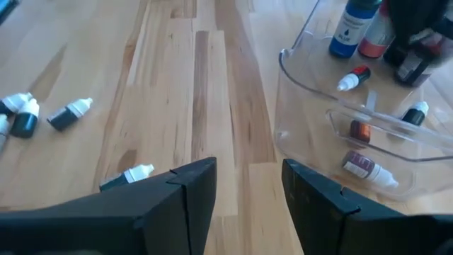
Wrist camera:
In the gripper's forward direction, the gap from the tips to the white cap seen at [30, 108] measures 15 centimetres.
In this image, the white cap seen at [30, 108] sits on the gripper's left.
